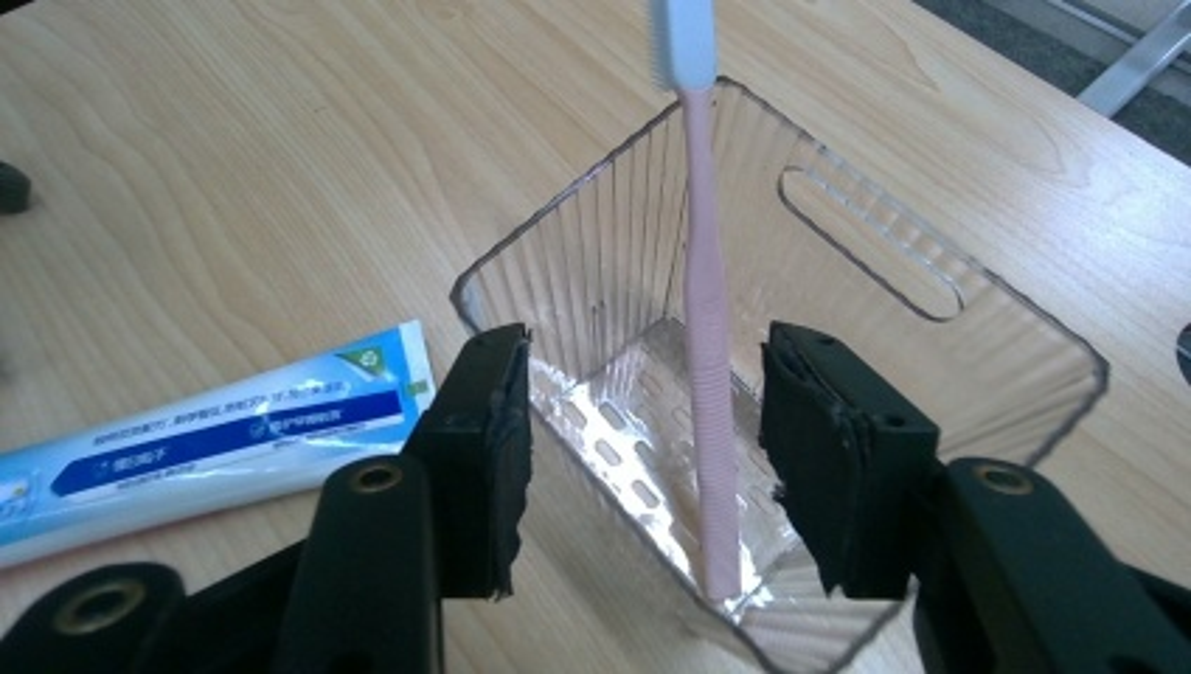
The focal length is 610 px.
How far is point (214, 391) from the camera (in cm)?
21.8
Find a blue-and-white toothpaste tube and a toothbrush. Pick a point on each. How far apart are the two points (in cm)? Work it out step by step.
Blue-and-white toothpaste tube: pixel (242, 445), depth: about 20.8 cm
Toothbrush: pixel (672, 46), depth: about 14.3 cm
Difference across the image: about 17.4 cm
Depth difference = 20.8 - 14.3 = 6.5 cm
Distance = sqrt(difference across the image^2 + depth difference^2) = sqrt(17.4^2 + 6.5^2) = 18.6 cm
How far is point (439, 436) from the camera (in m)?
0.073
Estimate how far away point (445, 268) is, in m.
0.266
